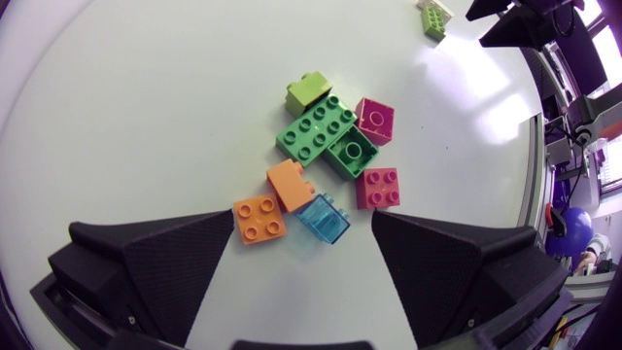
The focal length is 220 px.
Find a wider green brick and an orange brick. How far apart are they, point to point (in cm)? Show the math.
Wider green brick: pixel (321, 125), depth ≈ 17.1 cm
Orange brick: pixel (256, 210), depth ≈ 14.9 cm
Gap in the image plane ≈ 7.8 cm
Depth gap = 17.1 - 14.9 = 2.2 cm
Total distance = √(gap in the image plane² + depth gap²) = √(7.8² + 2.2²) = 8.1 cm
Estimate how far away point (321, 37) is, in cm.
21.9
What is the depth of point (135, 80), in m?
0.178
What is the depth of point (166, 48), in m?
0.192
